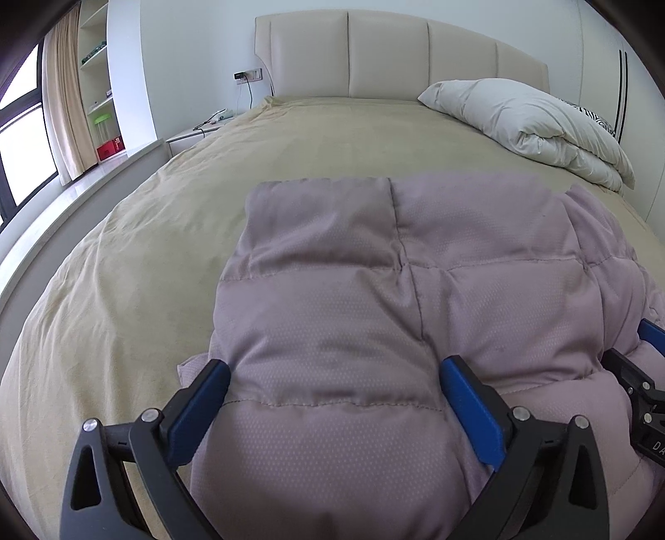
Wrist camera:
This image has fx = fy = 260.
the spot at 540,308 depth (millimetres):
96
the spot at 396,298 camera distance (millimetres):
120
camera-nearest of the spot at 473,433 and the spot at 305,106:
spot at 473,433
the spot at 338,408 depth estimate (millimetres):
87
